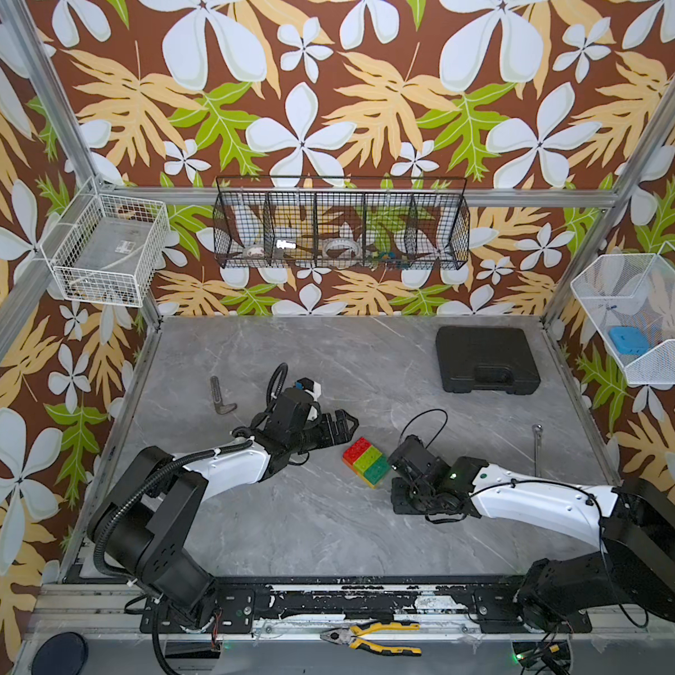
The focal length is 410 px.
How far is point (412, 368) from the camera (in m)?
1.119
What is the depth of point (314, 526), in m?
0.861
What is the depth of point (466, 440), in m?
0.992
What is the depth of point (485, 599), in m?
0.771
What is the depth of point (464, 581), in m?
0.809
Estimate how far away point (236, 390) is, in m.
1.071
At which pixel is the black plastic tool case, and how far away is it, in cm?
(507, 363), 104.8 cm
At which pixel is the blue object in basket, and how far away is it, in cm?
(629, 340), 81.8 cm
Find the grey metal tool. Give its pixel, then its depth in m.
(221, 408), 1.026 m
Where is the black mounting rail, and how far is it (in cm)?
(471, 603), 77.0 cm
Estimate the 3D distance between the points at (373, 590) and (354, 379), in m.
0.497
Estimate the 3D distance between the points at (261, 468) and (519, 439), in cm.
65.4
